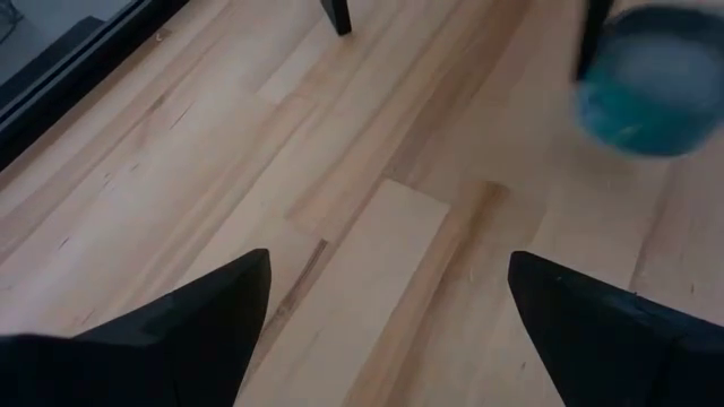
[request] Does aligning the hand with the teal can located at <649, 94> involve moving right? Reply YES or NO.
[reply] YES.
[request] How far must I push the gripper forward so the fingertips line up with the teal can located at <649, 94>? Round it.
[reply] Approximately 6 cm.
